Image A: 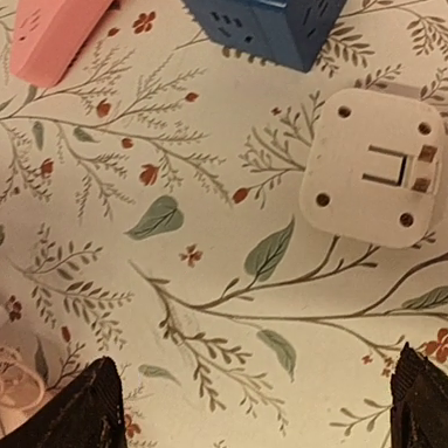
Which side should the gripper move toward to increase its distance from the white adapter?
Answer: Left.
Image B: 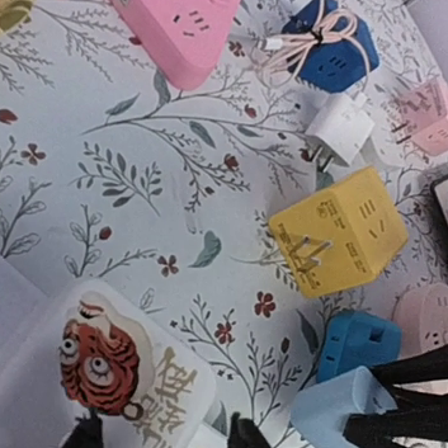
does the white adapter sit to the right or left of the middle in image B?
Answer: Right.
